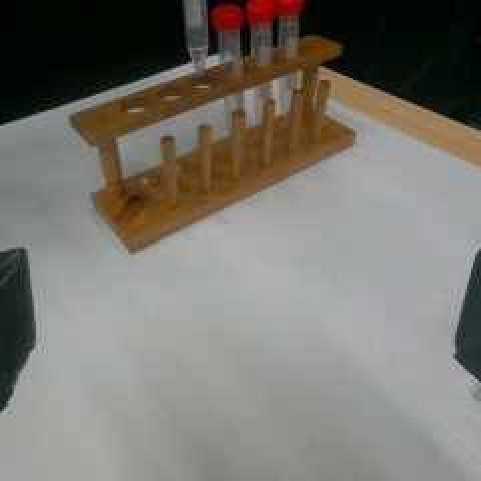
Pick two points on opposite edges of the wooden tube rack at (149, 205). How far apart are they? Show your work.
Real size ≈ 19.1 cm
Opposite edges: (107, 181), (323, 107)
Size in pixels = sqrt((323 - 107)^2 + (181 - 107)^2) = 228 px
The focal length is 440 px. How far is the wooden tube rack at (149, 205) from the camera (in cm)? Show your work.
Distance from the camera = focal length * real size / size in pixels = 440 * 19.1 / 228 = 36.9 cm
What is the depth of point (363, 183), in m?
0.372
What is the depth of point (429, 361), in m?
0.249
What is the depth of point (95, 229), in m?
0.343
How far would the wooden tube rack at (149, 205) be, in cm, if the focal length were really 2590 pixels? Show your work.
Distance from the camera = focal length * real size / size in pixels = 2590 * 19.1 / 228 = 217.0 cm
